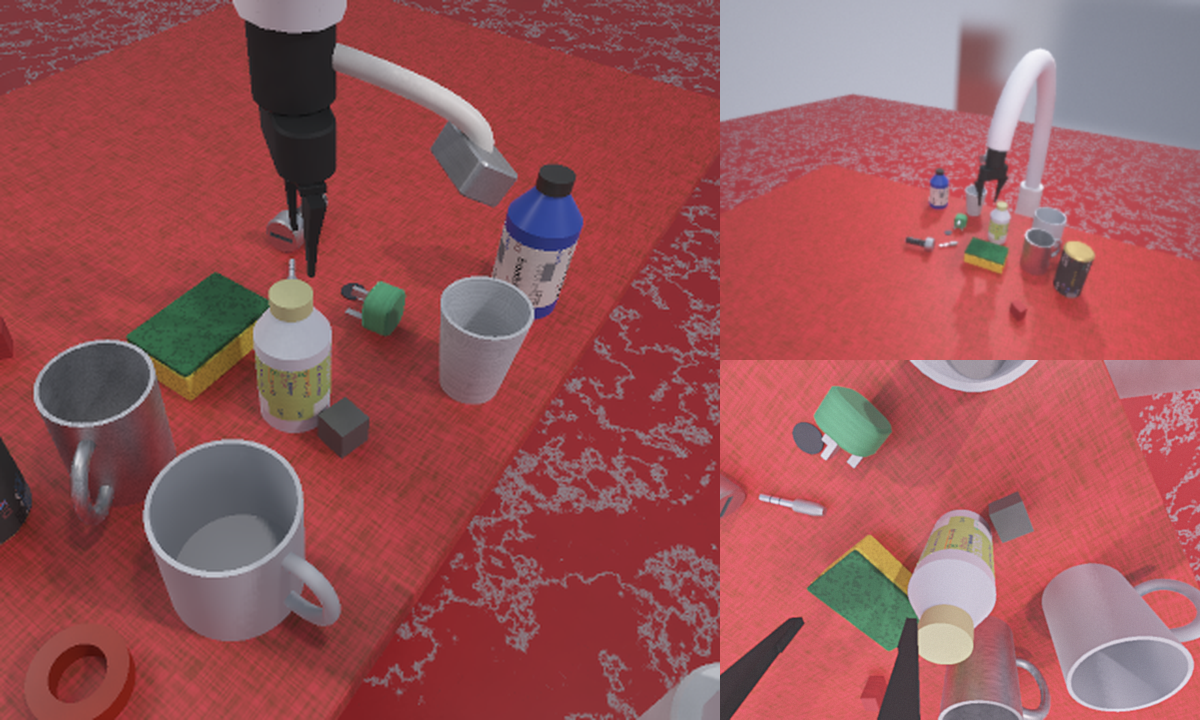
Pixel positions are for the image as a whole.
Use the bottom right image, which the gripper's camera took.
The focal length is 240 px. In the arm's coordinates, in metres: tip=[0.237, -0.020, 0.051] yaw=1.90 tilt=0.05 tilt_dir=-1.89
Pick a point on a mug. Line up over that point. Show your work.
Mug: at (990, 679)
Where the gripper would land: (918, 519)
Offset right in the picture: about 0.070 m
Offset up in the picture: about -0.115 m
Picture right, in the arm's axes = (cos(yaw), sin(yaw)) = (cos(1.90), sin(1.90)) = (-0.323, 0.946)
Picture up, in the arm's axes = (-sin(yaw), cos(yaw)) = (-0.946, -0.323)
Move = offset right * picture right + offset up * picture up = 0.070 * (-0.323, 0.946) + (-0.115) * (-0.946, -0.323) = (0.086, 0.103) m
Target = tip + move = (0.237, -0.020) + (0.086, 0.103) = (0.323, 0.083) m
Length of the move = sqrt(0.086^2 + 0.103^2) = 0.134 m
Lined up before the move (within 0.02 m)? 0.134 >= 0.02, so no
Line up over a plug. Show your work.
Plug: at (850, 424)
Where the gripper would land: (918, 519)
Offset right in the picture: about -0.026 m
Offset up in the picture: about 0.079 m
Picture right, in the arm's axes = (cos(yaw), sin(yaw)) = (cos(1.90), sin(1.90)) = (-0.323, 0.946)
Picture up, in the arm's axes = (-sin(yaw), cos(yaw)) = (-0.946, -0.323)
Move = offset right * picture right + offset up * picture up = -0.026 * (-0.323, 0.946) + 0.079 * (-0.946, -0.323) = (-0.066, -0.050) m
Target = tip + move = (0.237, -0.020) + (-0.066, -0.050) = (0.171, -0.070) m
Length of the move = sqrt((-0.066)^2 + (-0.050)^2) = 0.083 m
Lined up before the move (within 0.02 m)? 0.083 >= 0.02, so no
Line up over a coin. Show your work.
Coin: at (808, 438)
Where the gripper would land: (918, 519)
Offset right in the picture: about -0.081 m
Offset up in the picture: about 0.066 m
Picture right, in the arm's axes = (cos(yaw), sin(yaw)) = (cos(1.90), sin(1.90)) = (-0.323, 0.946)
Picture up, in the arm's axes = (-sin(yaw), cos(yaw)) = (-0.946, -0.323)
Move = offset right * picture right + offset up * picture up = -0.081 * (-0.323, 0.946) + 0.066 * (-0.946, -0.323) = (-0.036, -0.098) m
Target = tip + move = (0.237, -0.020) + (-0.036, -0.098) = (0.201, -0.118) m
Length of the move = sqrt((-0.036)^2 + (-0.098)^2) = 0.104 m
Lined up before the move (within 0.02 m)? 0.104 >= 0.02, so no
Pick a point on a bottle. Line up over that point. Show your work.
Bottle: at (953, 586)
Where the gripper would land: (918, 519)
Offset right in the picture: about 0.043 m
Offset up in the picture: about 0.001 m
Picture right, in the arm's axes = (cos(yaw), sin(yaw)) = (cos(1.90), sin(1.90)) = (-0.323, 0.946)
Picture up, in the arm's axes = (-sin(yaw), cos(yaw)) = (-0.946, -0.323)
Move = offset right * picture right + offset up * picture up = 0.043 * (-0.323, 0.946) + 0.001 * (-0.946, -0.323) = (-0.015, 0.040) m
Target = tip + move = (0.237, -0.020) + (-0.015, 0.040) = (0.222, 0.020) m
Length of the move = sqrt((-0.015)^2 + 0.040^2) = 0.043 m
Lined up before the move (within 0.02 m)? 0.043 >= 0.02, so no
